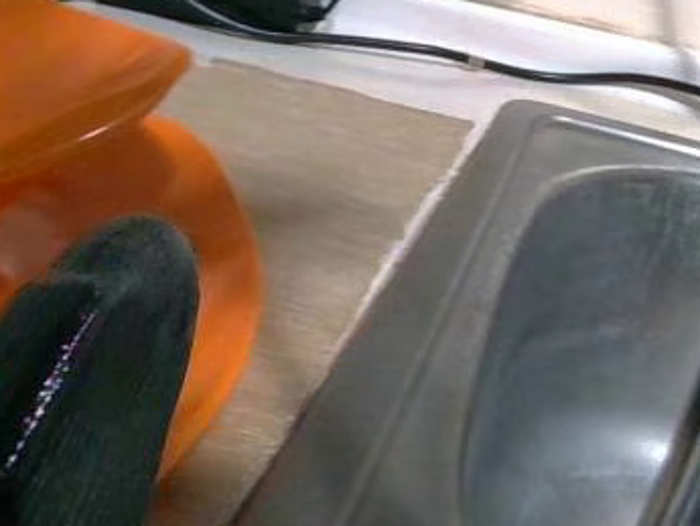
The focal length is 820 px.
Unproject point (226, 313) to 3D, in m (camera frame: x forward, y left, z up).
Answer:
(0.208, 0.030, -0.012)

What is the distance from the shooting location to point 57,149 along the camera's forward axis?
0.624 ft

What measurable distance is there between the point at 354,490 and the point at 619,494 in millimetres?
316

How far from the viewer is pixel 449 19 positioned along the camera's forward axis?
0.514 m

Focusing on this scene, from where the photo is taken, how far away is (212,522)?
165mm

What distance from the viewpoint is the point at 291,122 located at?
1.235ft

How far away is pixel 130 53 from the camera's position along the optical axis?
22.5 cm

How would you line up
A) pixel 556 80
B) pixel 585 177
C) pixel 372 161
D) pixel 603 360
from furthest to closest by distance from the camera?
pixel 556 80 > pixel 603 360 > pixel 585 177 > pixel 372 161

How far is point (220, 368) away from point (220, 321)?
1.7 centimetres

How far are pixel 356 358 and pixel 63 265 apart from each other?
143 millimetres

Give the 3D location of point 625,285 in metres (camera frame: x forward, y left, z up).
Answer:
(0.419, -0.142, -0.011)

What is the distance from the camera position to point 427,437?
200 mm

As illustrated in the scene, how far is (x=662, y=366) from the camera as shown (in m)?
0.446

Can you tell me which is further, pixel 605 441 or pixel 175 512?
pixel 605 441

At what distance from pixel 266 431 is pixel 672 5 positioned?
410 mm

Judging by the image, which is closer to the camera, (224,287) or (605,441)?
(224,287)

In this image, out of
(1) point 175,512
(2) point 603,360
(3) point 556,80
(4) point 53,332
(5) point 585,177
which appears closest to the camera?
(4) point 53,332

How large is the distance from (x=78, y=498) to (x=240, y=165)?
0.258 meters

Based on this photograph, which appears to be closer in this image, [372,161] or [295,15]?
[372,161]

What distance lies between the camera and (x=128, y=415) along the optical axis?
8.0 centimetres

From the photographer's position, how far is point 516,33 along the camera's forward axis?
50.6 centimetres

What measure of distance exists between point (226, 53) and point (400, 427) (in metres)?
0.318

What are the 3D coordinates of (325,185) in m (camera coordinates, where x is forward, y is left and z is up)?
(0.318, 0.009, 0.030)
